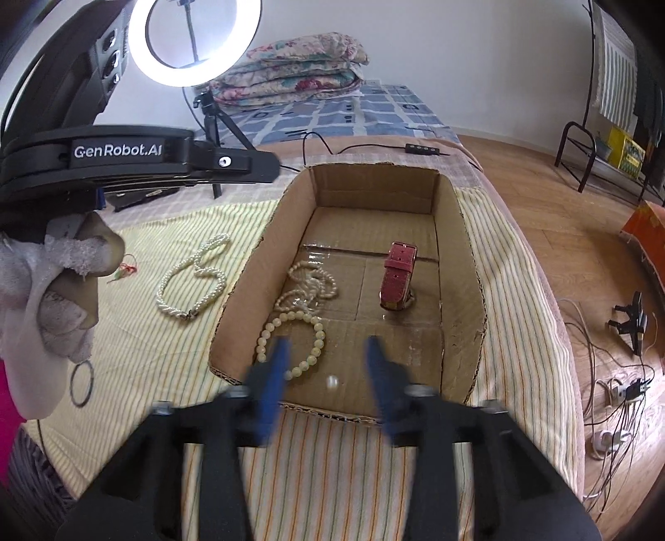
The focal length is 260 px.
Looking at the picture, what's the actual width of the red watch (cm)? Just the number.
2.1
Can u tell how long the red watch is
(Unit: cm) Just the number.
5.7
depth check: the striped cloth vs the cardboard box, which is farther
striped cloth
